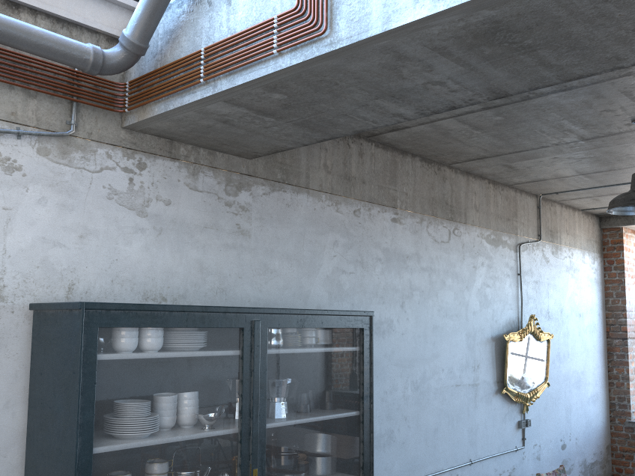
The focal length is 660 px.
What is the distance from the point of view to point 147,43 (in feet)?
12.7

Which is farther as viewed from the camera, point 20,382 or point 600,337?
point 600,337

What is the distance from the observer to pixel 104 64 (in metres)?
3.82

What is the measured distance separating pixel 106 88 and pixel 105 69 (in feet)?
0.97

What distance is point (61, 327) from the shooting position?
3390mm

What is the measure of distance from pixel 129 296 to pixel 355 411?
1.82 m

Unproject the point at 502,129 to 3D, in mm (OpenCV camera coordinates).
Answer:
(1604, -946, 5818)

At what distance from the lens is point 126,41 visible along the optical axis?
3817 mm

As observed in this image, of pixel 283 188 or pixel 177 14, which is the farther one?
pixel 283 188

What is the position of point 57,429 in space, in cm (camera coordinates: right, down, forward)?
(-132, 97, 332)

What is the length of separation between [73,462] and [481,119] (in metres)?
4.05

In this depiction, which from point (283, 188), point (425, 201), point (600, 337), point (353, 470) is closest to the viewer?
point (353, 470)

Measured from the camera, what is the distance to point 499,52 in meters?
3.03

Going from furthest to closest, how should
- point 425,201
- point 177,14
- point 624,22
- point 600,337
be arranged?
point 600,337, point 425,201, point 177,14, point 624,22

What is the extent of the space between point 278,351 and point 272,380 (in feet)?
0.62

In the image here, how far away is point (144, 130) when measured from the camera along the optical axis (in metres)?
4.27

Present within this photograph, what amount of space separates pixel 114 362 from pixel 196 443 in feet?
2.37

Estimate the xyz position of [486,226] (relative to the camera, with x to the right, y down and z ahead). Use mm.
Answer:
(1931, -132, 7634)

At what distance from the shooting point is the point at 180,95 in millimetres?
3800

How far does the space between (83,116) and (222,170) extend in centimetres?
109

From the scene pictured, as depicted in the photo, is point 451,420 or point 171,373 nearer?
point 171,373

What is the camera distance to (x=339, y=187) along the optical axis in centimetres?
576

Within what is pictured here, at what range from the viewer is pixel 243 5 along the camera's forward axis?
3.48m
